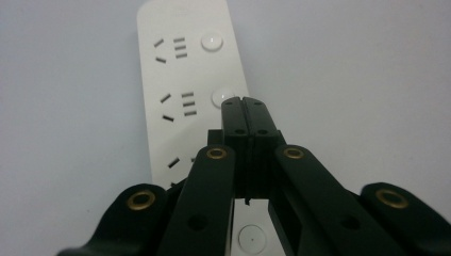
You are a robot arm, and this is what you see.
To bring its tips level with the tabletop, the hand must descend 7 centimetres.
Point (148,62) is 3 centimetres above the tabletop.
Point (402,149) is 0 centimetres above the tabletop.
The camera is 17 centimetres above the tabletop.
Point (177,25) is 3 centimetres above the tabletop.
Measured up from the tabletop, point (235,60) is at 3 centimetres.
